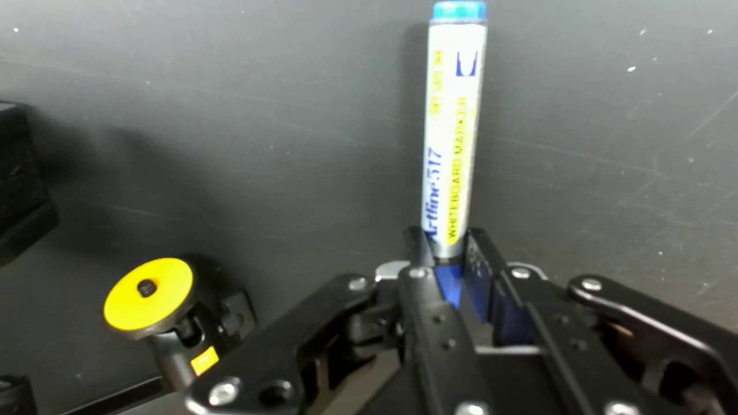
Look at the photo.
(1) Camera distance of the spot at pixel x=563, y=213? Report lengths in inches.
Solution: 7.4in, roughly.
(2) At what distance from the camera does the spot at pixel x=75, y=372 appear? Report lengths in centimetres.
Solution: That's 23.2cm.
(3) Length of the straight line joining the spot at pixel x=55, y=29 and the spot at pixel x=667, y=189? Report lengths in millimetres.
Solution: About 257mm apart.
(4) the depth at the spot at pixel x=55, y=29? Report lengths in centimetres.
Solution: Approximately 16.4cm.
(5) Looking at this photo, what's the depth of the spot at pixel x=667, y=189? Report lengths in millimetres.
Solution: The spot at pixel x=667, y=189 sits about 181mm away.
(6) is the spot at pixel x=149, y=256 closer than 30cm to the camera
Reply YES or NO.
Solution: YES
